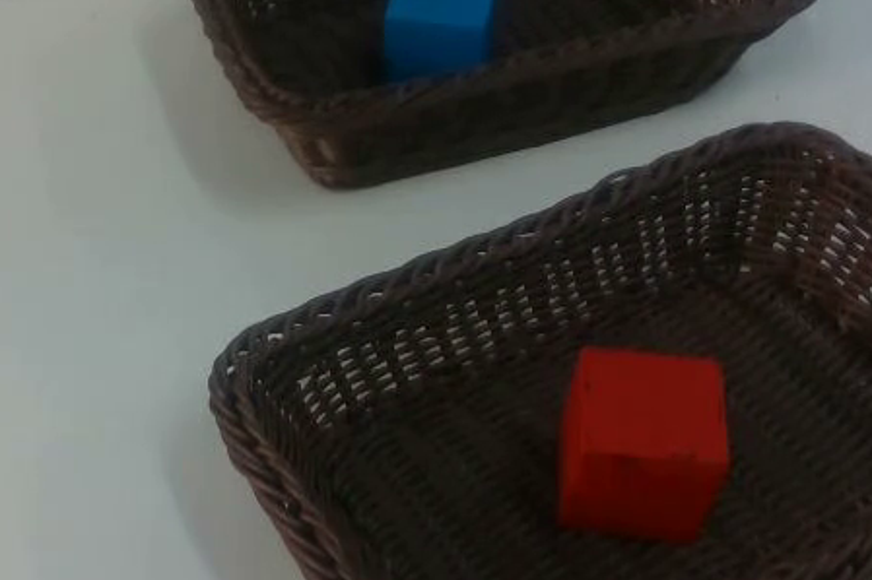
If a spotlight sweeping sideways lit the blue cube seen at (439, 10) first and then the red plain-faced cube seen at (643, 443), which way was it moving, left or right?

Right

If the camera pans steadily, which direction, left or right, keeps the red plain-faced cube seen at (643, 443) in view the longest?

Right

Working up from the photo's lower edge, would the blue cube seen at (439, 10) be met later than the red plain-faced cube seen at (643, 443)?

Yes

